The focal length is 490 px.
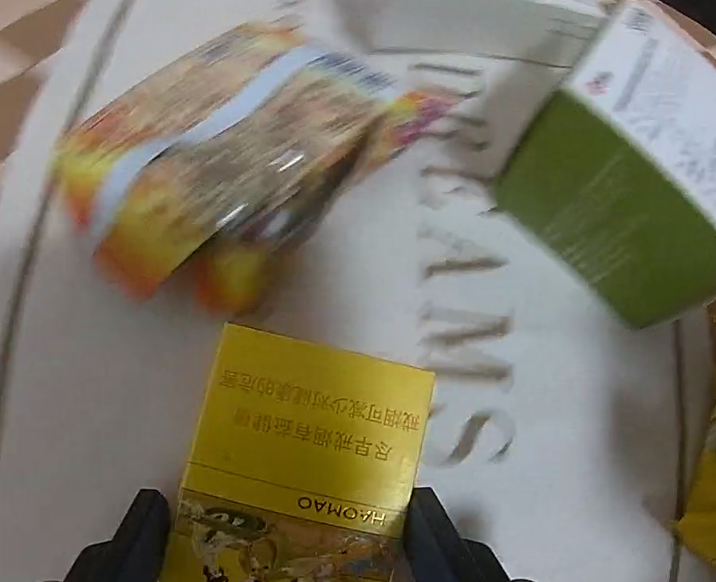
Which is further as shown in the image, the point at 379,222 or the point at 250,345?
the point at 379,222

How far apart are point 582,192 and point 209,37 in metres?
0.135

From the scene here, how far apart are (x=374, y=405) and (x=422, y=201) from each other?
0.066m

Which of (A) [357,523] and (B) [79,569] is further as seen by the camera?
(A) [357,523]

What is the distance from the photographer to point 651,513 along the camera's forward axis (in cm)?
11.8

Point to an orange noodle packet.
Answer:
(233, 164)

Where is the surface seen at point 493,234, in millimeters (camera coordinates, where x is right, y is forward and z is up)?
(40, 141, 17)

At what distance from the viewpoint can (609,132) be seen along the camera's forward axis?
3.95 inches

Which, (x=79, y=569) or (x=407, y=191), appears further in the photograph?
(x=407, y=191)

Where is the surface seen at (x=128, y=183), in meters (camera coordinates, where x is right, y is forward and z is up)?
(-0.053, 0.105, 0.027)

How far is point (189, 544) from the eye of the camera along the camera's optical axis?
87mm

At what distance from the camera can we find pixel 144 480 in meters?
0.103

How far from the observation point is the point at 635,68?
100 millimetres

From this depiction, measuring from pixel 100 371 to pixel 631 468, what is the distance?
151 millimetres

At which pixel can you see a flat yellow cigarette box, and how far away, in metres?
[293,523], 0.091 metres

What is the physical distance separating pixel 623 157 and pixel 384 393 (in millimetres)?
81

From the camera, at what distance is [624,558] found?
11.2 cm

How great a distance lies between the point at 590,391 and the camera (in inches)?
5.06

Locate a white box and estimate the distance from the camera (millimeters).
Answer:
(456, 5), 155 millimeters

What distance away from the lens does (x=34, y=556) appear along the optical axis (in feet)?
0.294
